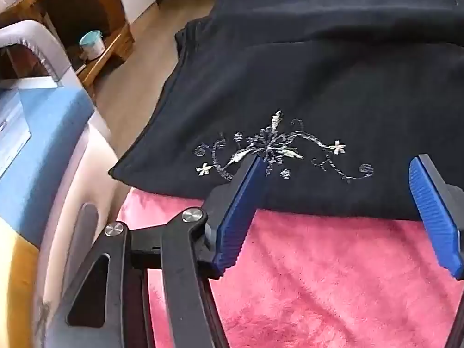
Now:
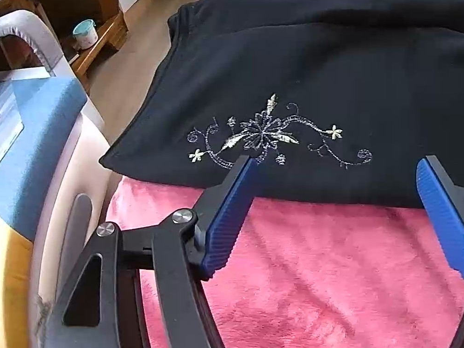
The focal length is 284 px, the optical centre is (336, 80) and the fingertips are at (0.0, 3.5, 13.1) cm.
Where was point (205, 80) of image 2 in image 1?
[212, 95]
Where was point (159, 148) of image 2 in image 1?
[167, 162]
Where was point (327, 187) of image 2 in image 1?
[330, 200]
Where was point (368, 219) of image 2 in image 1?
[369, 231]
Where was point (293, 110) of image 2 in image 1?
[297, 126]
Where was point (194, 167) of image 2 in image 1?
[201, 180]
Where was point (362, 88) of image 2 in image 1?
[365, 104]
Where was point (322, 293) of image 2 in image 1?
[324, 301]
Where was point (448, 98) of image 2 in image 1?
[450, 113]
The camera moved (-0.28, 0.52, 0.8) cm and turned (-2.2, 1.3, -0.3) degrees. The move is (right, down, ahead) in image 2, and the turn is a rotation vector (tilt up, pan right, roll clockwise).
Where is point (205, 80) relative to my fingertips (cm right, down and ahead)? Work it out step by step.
In image 1: (212, 95)
Lens distortion: too large to triangulate
Depth by eye: about 27.8 cm
Right of the camera: about -14.0 cm
Down from the camera: about 0.0 cm
From the fingertips = (right, down, depth) - fingertips = (-14.0, 0.0, 27.8) - (0.0, 3.5, 13.1) = (-14.0, -3.5, 14.7) cm
Between the fingers? no
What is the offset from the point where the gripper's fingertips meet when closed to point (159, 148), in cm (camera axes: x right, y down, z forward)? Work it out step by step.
In image 1: (167, 162)
Lens distortion: too large to triangulate
Depth by eye: about 22.4 cm
Right of the camera: about -16.7 cm
Down from the camera: about 6.4 cm
From the fingertips = (right, down, depth) - fingertips = (-16.7, 6.4, 22.4) - (0.0, 3.5, 13.1) = (-16.7, 2.9, 9.3) cm
Between the fingers? no
